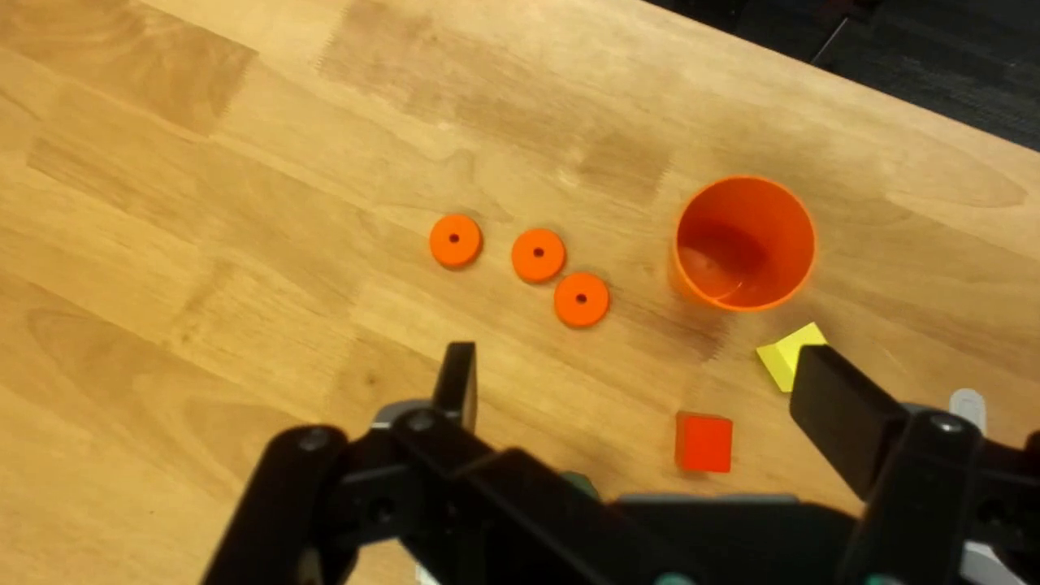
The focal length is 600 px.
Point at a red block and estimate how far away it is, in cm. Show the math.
Pixel: (702, 429)
Edges: (676, 441), (731, 443)
Apparent size = √((731 - 676)² + (443 - 441)²) = 55 px
True size ≈ 3.3 cm
Depth = focal length × true size / apparent size = 600 × 3.3 / 55 = 36.0 cm
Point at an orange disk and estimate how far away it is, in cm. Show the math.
Pixel: (539, 253)
Edges: (539, 228), (539, 282)
Apparent size = 282 - 228 = 54 px
True size ≈ 3.7 cm
Depth = focal length × true size / apparent size = 600 × 3.7 / 54 = 41.1 cm
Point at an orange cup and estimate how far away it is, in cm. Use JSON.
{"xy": [745, 232], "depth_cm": 39.3}
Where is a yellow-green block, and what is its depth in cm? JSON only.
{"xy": [777, 354], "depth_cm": 37.8}
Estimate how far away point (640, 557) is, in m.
0.073
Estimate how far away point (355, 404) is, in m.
0.417
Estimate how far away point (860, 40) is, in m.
1.229
